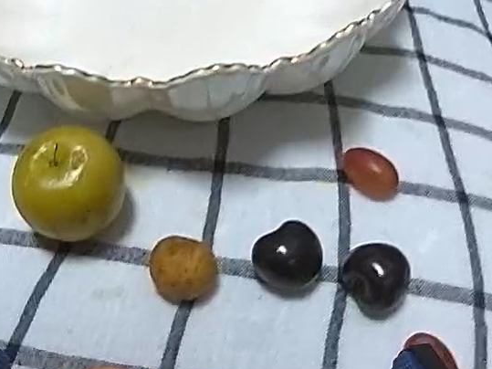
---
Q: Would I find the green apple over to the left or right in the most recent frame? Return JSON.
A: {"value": "left"}
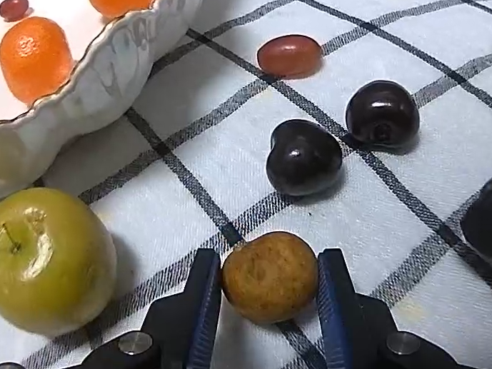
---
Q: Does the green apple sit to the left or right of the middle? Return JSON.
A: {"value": "left"}
